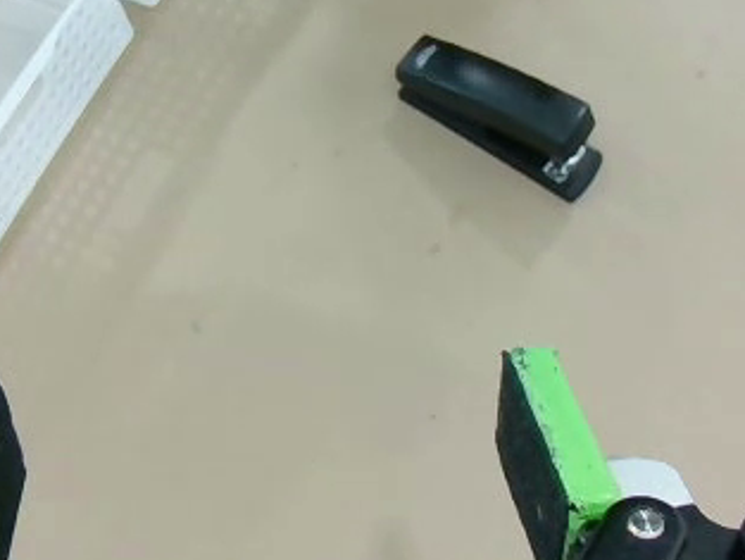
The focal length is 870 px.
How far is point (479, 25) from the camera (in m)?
0.507
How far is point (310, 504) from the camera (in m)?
0.409
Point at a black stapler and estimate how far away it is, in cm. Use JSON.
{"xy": [508, 110], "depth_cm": 42.4}
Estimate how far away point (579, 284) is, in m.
0.429
